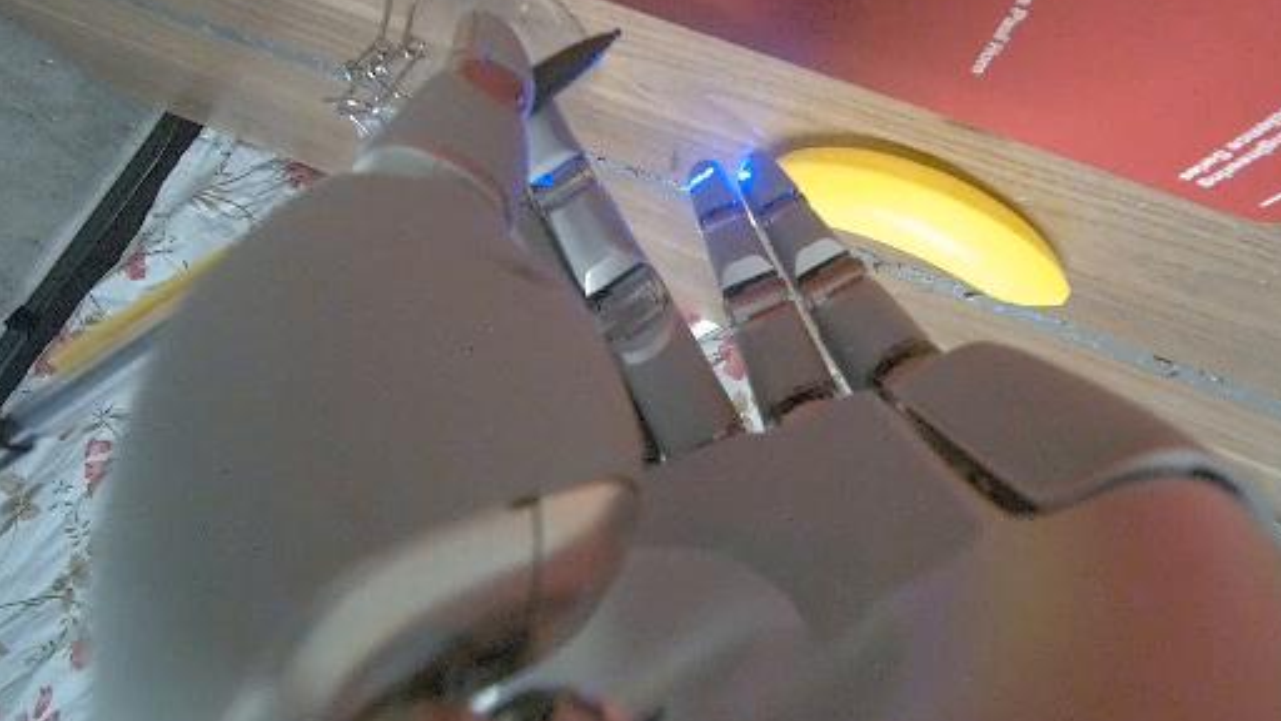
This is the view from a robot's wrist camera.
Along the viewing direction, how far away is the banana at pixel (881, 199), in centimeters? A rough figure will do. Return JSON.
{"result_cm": 25}
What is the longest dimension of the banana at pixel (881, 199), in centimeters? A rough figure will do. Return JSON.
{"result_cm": 14}
